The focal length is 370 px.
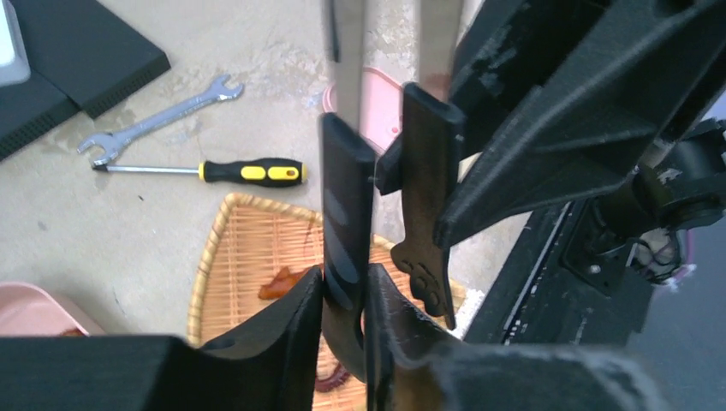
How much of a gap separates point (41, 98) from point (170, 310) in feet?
0.774

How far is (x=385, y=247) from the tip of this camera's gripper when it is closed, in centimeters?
19.8

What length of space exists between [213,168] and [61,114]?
0.156 meters

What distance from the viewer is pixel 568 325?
383 mm

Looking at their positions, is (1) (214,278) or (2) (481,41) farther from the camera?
(1) (214,278)

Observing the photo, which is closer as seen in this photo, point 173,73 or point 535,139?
point 535,139

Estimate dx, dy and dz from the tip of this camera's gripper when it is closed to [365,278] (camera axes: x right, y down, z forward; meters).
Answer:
(0.007, -0.002, -0.033)

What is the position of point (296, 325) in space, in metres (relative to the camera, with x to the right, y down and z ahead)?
(-0.017, 0.028, 0.088)

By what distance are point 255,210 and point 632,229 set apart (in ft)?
1.298

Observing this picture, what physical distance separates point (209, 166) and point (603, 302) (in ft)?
1.438

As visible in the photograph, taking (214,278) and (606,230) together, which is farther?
(606,230)

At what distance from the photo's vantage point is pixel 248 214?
0.333 m

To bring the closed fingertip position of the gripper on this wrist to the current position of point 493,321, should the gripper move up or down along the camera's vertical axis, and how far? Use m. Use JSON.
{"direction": "down", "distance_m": 0.091}

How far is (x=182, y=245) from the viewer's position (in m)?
0.342

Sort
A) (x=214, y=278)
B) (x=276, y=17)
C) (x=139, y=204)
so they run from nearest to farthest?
(x=214, y=278), (x=139, y=204), (x=276, y=17)

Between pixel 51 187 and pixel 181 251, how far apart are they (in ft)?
0.439

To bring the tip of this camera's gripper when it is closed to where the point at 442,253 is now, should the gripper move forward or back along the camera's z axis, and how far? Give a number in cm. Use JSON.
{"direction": "back", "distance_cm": 2.6}

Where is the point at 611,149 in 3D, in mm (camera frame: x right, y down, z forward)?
(82, -20, 123)

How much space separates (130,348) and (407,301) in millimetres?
79

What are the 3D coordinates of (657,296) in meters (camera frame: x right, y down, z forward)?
(0.333, 0.102, 0.419)

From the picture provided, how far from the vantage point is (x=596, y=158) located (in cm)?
12.7

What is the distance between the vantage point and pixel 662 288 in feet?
1.394

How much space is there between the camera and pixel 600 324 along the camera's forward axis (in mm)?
388

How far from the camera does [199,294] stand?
303mm

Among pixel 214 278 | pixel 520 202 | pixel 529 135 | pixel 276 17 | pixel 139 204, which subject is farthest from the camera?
pixel 276 17

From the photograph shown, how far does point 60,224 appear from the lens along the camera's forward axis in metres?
0.326

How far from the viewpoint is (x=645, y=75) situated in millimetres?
108
